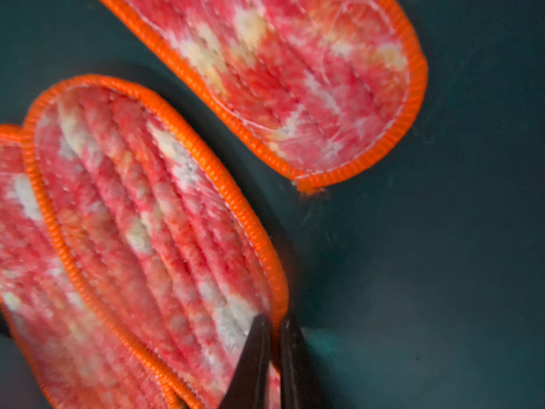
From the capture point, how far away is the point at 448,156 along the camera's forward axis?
0.078m

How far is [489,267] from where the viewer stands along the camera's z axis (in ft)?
0.286

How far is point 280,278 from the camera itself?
8.3cm

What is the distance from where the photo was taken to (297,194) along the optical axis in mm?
86

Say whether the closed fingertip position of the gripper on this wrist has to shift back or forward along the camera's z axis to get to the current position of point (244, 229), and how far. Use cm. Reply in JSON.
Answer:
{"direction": "back", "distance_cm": 1.8}

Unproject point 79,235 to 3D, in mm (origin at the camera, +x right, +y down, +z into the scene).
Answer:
(-73, 11, 86)

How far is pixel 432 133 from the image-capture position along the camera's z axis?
0.077 metres

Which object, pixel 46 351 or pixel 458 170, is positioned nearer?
pixel 458 170

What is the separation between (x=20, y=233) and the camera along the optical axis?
0.291 feet

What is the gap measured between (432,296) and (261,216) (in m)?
0.073

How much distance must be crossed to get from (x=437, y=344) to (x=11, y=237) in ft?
0.579

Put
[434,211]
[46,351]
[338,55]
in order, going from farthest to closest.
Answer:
[46,351] → [434,211] → [338,55]

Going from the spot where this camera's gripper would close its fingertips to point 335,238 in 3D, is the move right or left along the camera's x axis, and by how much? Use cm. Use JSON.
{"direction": "right", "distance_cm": 2.5}

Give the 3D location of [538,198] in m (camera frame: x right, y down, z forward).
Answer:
(0.091, -0.002, 0.079)

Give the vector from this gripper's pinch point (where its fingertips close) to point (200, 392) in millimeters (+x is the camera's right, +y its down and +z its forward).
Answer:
(-31, 28, 5)

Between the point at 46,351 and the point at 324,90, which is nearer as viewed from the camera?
the point at 324,90

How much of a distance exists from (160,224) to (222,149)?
34 mm

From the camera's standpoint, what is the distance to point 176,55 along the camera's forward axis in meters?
0.066

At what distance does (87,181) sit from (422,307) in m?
0.135

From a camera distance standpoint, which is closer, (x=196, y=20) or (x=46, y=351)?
(x=196, y=20)

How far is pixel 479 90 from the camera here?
0.236 ft

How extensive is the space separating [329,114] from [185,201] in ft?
0.178

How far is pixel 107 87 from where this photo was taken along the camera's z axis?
71 millimetres

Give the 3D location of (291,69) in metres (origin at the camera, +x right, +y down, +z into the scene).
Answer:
(0.005, -0.036, 0.065)

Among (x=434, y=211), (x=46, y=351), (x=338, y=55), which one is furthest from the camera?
(x=46, y=351)

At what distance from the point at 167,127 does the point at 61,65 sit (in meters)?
0.048

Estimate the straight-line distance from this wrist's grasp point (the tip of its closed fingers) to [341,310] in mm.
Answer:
30
